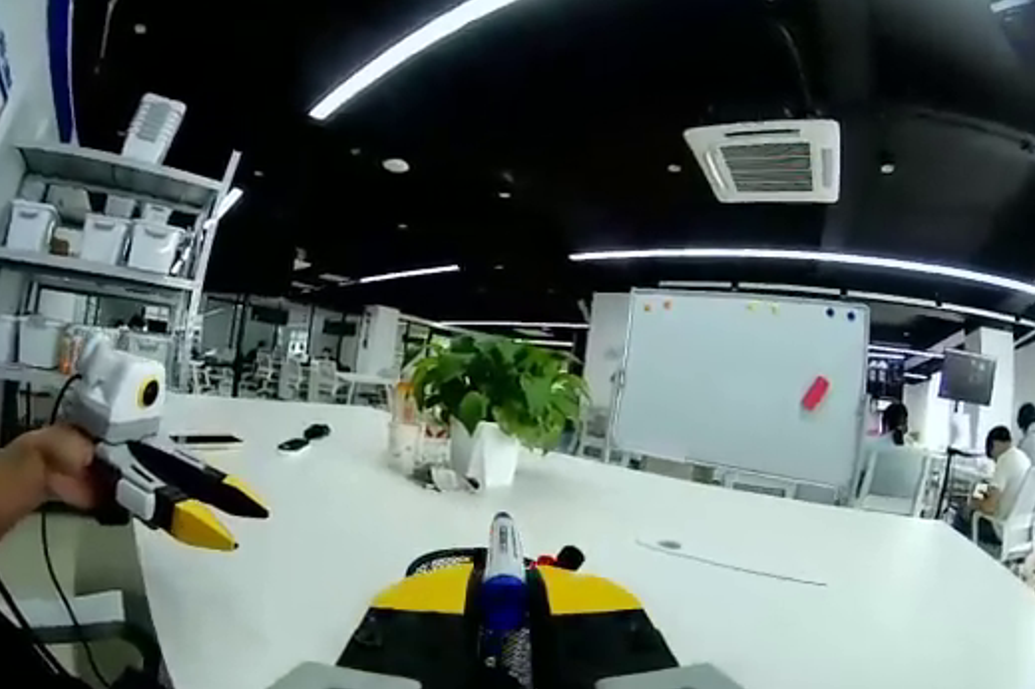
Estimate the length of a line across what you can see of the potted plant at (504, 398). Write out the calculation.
True span ≈ 24.4 cm
Opposite edges: (469, 337), (532, 447)
Span in pixels = √((532 - 469)² + (447 - 337)²) = 127 px
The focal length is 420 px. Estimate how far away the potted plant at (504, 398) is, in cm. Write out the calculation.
Depth = focal length · true span / span in pixels = 420 · 24.4 / 127 = 80.7 cm
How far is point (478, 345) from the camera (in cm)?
79.4
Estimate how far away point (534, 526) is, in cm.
59.6
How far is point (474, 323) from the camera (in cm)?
570.9
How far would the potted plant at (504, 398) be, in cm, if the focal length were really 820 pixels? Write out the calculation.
Depth = focal length · true span / span in pixels = 820 · 24.4 / 127 = 157.5 cm
